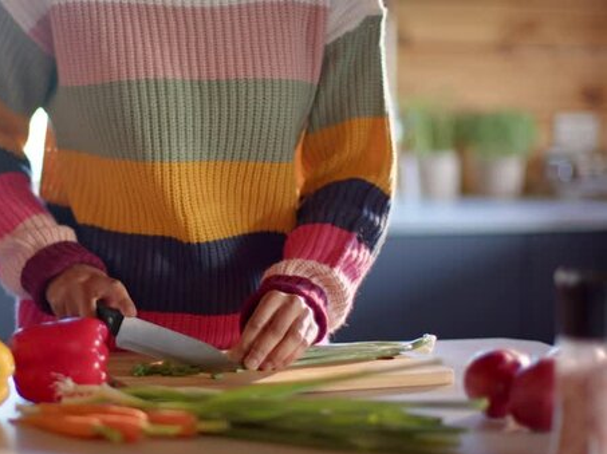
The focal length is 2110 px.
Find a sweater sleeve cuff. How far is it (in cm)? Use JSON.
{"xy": [54, 268], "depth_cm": 214.4}
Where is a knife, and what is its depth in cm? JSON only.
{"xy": [161, 342], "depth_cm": 204.7}
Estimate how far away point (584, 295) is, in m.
1.624
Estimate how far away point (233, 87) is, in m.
2.255
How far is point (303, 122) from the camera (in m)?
2.307
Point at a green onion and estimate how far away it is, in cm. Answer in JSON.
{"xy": [299, 417], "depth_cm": 181.1}
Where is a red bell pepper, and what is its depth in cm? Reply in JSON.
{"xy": [59, 356], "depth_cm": 198.3}
